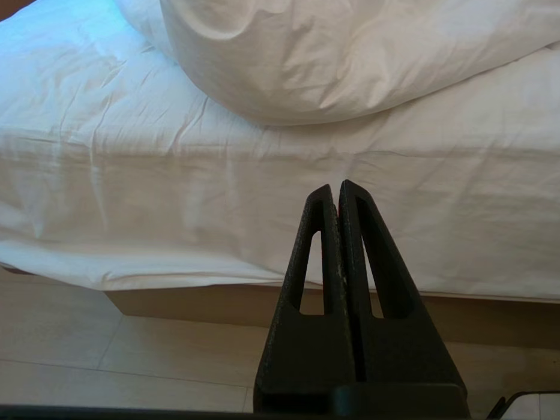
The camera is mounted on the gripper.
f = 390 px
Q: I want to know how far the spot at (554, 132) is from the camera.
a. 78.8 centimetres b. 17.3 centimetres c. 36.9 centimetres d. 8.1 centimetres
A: c
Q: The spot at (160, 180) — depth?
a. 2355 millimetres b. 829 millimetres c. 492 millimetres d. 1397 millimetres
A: c
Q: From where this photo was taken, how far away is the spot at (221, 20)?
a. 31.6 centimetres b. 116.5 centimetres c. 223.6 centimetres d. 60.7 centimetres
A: a
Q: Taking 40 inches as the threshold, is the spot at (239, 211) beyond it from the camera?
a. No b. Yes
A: a
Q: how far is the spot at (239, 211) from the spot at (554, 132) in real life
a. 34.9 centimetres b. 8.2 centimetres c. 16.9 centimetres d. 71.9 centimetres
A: a
